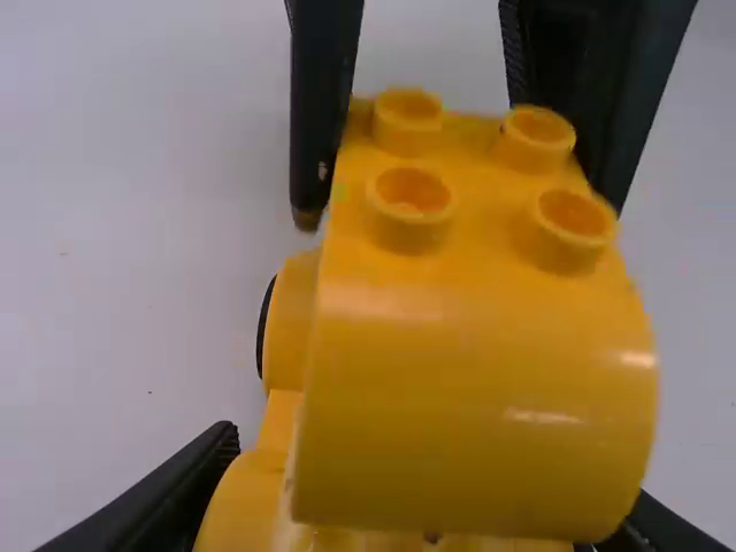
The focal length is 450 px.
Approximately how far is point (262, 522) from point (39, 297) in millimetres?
106

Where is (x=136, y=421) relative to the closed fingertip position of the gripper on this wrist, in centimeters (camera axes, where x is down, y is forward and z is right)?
(0.0, 1.3, -5.9)

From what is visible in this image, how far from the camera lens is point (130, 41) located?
0.219m

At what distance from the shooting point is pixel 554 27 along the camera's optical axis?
90mm

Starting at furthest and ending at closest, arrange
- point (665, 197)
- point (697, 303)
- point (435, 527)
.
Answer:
1. point (665, 197)
2. point (697, 303)
3. point (435, 527)

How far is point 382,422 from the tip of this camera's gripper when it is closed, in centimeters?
5.7

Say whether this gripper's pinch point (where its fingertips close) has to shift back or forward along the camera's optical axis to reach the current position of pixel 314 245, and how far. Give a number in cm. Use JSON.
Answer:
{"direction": "forward", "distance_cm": 5.1}

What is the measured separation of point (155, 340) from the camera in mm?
122

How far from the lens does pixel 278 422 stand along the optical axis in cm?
8.2

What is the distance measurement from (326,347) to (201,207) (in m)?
0.129

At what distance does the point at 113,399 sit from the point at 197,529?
5.5 cm

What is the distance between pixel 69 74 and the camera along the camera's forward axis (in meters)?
0.198

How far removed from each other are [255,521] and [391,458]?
0.112ft

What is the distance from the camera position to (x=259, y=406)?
0.369 feet

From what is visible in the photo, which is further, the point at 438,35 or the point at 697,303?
the point at 438,35

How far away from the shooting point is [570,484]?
1.74 inches

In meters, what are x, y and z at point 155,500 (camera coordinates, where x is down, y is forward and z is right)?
(0.030, 0.061, -0.031)

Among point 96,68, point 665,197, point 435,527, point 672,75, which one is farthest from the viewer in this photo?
point 672,75

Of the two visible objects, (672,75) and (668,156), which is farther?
(672,75)

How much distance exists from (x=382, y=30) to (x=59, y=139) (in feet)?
0.544

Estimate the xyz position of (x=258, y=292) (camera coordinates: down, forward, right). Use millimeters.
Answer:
(4, 133, -36)

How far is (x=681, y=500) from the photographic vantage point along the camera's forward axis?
4.15 inches

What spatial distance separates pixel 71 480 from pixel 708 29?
379mm

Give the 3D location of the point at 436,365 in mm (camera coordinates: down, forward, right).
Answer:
(8, 41, 5)

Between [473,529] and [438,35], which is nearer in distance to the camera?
[473,529]

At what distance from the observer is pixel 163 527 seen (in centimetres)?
6.1

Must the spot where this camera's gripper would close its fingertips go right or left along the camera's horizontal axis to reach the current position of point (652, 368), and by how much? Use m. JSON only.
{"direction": "right", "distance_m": 0.026}
